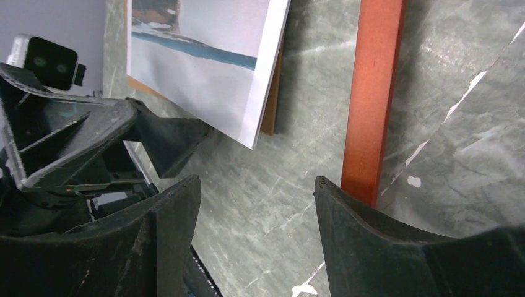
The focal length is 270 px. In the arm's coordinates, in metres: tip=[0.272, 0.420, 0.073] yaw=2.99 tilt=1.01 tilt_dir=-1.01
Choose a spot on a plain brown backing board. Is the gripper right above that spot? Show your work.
Plain brown backing board: pixel (270, 109)
Going straight down, the gripper lands at: (318, 164)
Error right in the image: about -0.038 m
Error up in the image: about 0.037 m
Image right, in the arm's axes = (cos(yaw), sin(yaw)) = (cos(2.99), sin(2.99)) = (-0.989, 0.151)
Image up, in the arm's axes = (-sin(yaw), cos(yaw)) = (-0.151, -0.989)
Move = error right * image right + error up * image up = -0.038 * (-0.989, 0.151) + 0.037 * (-0.151, -0.989) = (0.032, -0.042) m
Goal = tip + move = (0.272, 0.420) + (0.032, -0.042) = (0.304, 0.378) m
Length of the move = sqrt(0.032^2 + (-0.042)^2) = 0.053 m
Lined up (within 0.02 m)? 0.053 >= 0.02, so no
